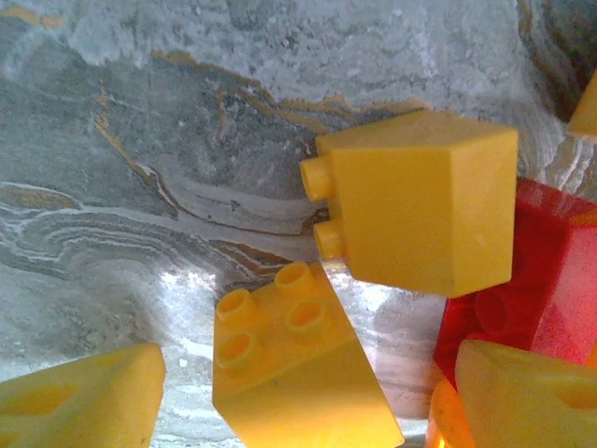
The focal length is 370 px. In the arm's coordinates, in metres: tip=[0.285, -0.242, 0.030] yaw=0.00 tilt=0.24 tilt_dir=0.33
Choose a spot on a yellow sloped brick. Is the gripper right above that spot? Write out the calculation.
Yellow sloped brick: pixel (290, 365)
Spot straight below the gripper: (308, 362)
Offset right in the picture ≈ -0.007 m
Offset up in the picture ≈ 0.015 m
Picture right, in the arm's axes = (cos(yaw), sin(yaw)) = (cos(0.00), sin(0.00)) = (1.000, 0.000)
Picture up, in the arm's axes = (-sin(yaw), cos(yaw)) = (0.000, 1.000)
Move = offset right · picture right + offset up · picture up = -0.007 · (1.000, 0.000) + 0.015 · (0.000, 1.000) = (-0.007, 0.015) m
Goal = tip + move = (0.285, -0.242) + (-0.007, 0.015) = (0.278, -0.227) m
Length of the move = √((-0.007)² + 0.015²) = 0.017 m
Lined up (within 0.02 m)? 0.017 < 0.02, so yes
